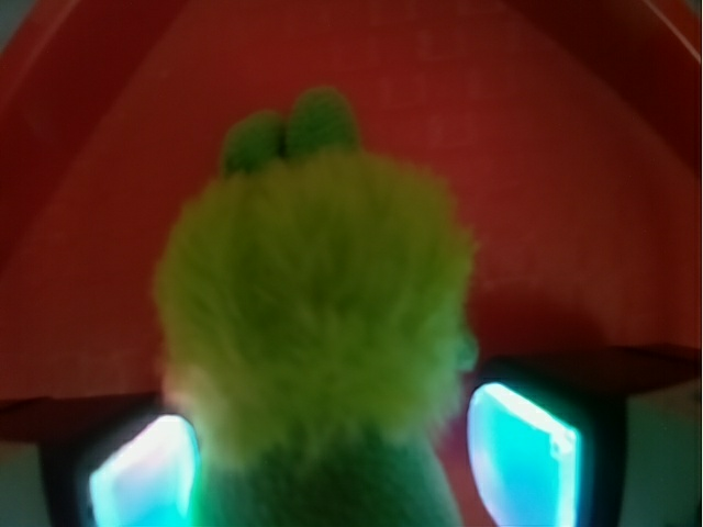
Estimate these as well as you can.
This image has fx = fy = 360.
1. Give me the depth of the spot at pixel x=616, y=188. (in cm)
6.7
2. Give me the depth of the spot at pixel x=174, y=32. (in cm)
7.2
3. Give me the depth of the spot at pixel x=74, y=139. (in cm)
7.2
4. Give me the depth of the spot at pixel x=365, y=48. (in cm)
7.0
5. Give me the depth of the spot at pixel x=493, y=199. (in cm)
6.9
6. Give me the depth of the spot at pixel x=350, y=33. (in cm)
7.0
